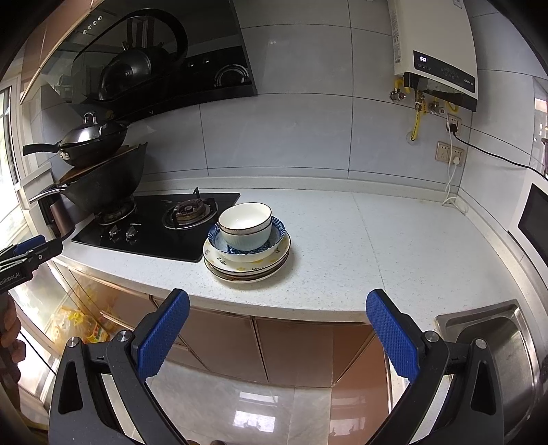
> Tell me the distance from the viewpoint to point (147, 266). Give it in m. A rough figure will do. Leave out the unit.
0.48
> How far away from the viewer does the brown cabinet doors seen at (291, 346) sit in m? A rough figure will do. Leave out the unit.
0.50
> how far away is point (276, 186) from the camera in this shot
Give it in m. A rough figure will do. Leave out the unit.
0.84
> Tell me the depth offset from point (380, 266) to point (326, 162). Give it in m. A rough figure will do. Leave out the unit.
0.31
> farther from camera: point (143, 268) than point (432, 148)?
No
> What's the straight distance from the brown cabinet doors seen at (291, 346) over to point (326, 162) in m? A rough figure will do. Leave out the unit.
0.65
